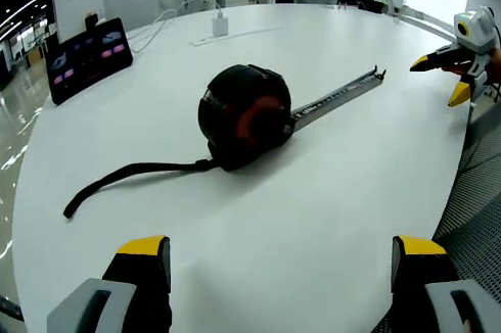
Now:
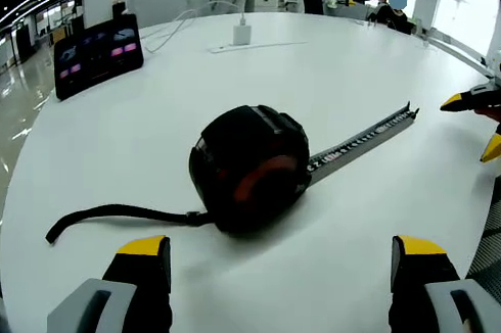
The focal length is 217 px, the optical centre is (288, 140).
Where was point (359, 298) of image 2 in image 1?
[351, 214]
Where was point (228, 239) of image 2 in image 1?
[232, 176]
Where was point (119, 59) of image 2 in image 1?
[109, 61]
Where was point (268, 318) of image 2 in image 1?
[275, 236]
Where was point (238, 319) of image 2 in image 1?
[249, 241]
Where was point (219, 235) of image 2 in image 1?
[224, 175]
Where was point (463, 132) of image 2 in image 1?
[432, 87]
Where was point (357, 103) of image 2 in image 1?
[329, 72]
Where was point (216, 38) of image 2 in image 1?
[196, 32]
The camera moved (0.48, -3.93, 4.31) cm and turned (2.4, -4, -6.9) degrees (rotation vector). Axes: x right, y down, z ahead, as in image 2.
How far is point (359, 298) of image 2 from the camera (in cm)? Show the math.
Same point in image 1: (351, 214)
Lens distortion: too large to triangulate
Estimated depth ≈ 11.9 cm
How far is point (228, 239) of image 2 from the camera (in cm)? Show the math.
Same point in image 1: (232, 176)
Lens distortion: too large to triangulate
Estimated depth ≈ 14.8 cm
